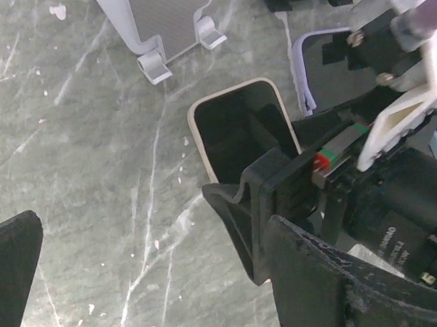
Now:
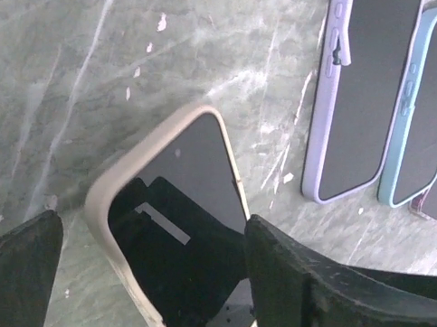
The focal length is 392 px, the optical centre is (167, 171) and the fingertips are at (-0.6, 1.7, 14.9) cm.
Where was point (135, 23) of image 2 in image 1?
[171, 146]
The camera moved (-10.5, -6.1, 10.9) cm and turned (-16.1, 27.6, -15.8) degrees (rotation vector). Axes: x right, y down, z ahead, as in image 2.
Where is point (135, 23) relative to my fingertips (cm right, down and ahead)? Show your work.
In image 1: (171, 146)
Lens distortion: small
Without the rotation = (171, 146) rotated by (16.1, -27.6, 15.8) degrees = (-12, -8)
Disparity in x = -12 − 135 = -147 px
Pixels from centre = -12 − 167 = -179 px
Depth = (focal length × move right − pixels from centre × move ahead) ÷ disparity = (392 × (-10.5) − (-179) × 10.9) ÷ (-147) = (-4116 − (-1951.1)) ÷ (-147) = -2164.9 ÷ (-147) = 14.7 cm
Right of the camera = (x − centre x) × depth ÷ focal length = (135 − 167) × 14.7 ÷ 392 = -1.2 cm
Down from the camera = (y − centre y) × depth ÷ focal length = (23 − 171) × 14.7 ÷ 392 = -5.5 cm
Offset = (right, down, depth) − fingertips = (-1.2, -5.5, 14.7) − (-0.6, 1.7, 14.9) = (-0.6, -7.2, -0.2) cm
Between the fingers? no
